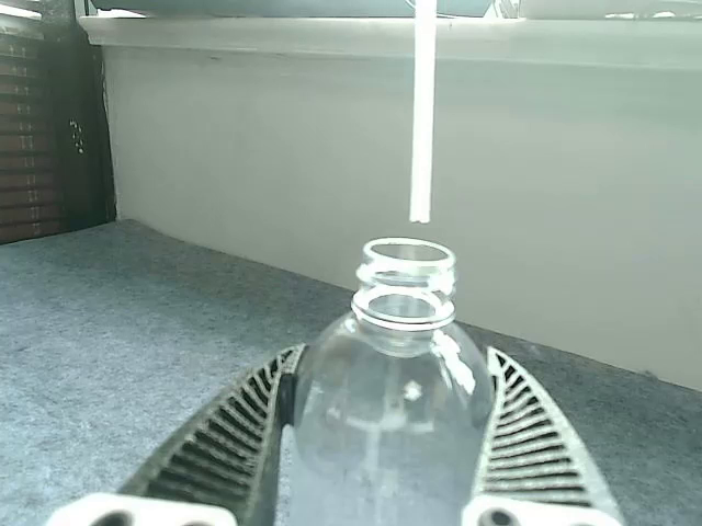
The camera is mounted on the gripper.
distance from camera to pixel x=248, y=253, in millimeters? roughly 647 millimeters
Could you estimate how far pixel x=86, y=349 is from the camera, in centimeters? roughly 41.1 centimeters
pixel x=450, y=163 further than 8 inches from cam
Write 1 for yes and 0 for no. 1
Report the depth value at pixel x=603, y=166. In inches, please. roughly 15.7 inches
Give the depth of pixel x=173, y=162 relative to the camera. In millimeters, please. roughly 675 millimeters
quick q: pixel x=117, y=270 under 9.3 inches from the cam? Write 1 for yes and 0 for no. 0
